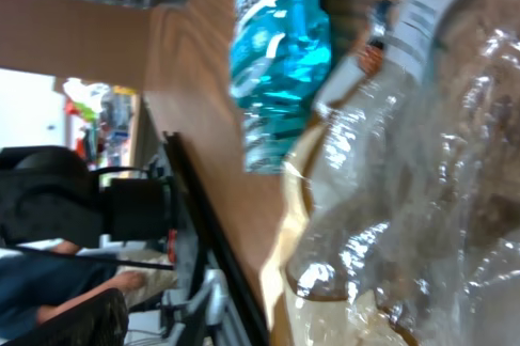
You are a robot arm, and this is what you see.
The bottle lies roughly 11.8 cm from the fingertips.
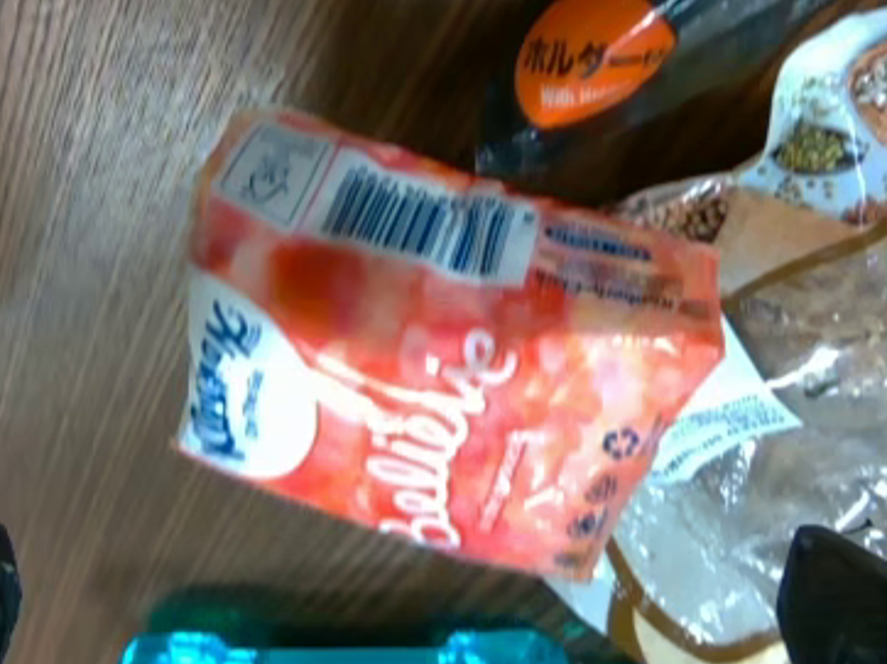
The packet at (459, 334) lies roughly 2.8 cm from the fingertips.
